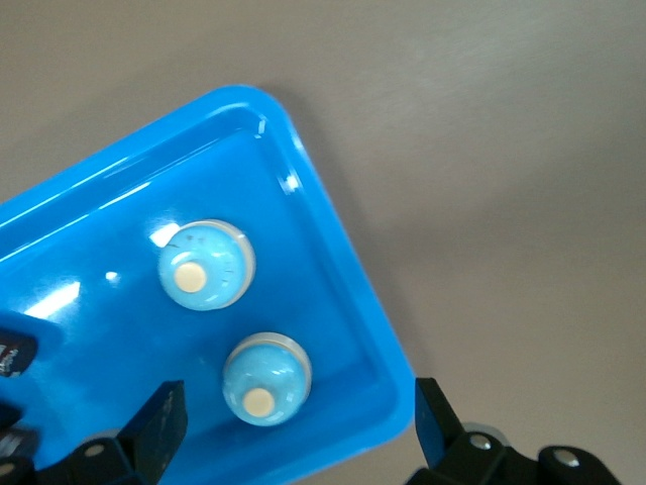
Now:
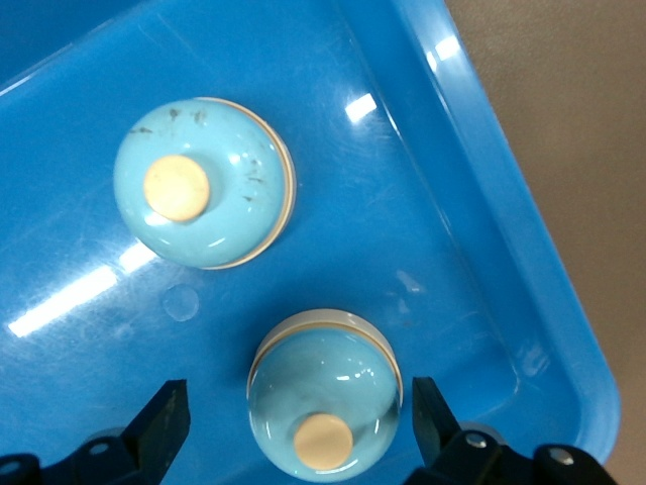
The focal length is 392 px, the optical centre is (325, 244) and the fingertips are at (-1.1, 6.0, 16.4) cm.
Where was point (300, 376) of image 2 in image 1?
[250, 369]
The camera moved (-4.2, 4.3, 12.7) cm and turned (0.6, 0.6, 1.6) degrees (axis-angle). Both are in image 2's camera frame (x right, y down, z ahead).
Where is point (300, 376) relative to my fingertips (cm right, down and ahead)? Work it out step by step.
Match in image 1: (250, 369)
Lens distortion: small
Without the rotation = (250, 369) rotated by (-0.6, -0.6, -1.6) degrees = (249, 376)
Shift in x = 249 - 300 = -51 px
Pixels from centre = 249 - 325 = -76 px
Depth = (focal length * move right - pixels from centre * move ahead) / shift = (392 * (-4.2) - (-76) * 12.7) / (-51) = (-1646.4 - (-965.2)) / (-51) = -681.2 / (-51) = 13.4 cm
Right of the camera = (x - centre x) * depth / focal length = (300 - 325) * 13.4 / 392 = -0.9 cm
Down from the camera = (y - centre y) * depth / focal length = (376 - 244) * 13.4 / 392 = 4.5 cm
Offset = (right, down, depth) - fingertips = (-0.9, 4.5, 13.4) - (-1.1, 6.0, 16.4) = (0.2, -1.5, -3.0) cm
Would closing now pinch that exact spot? maybe
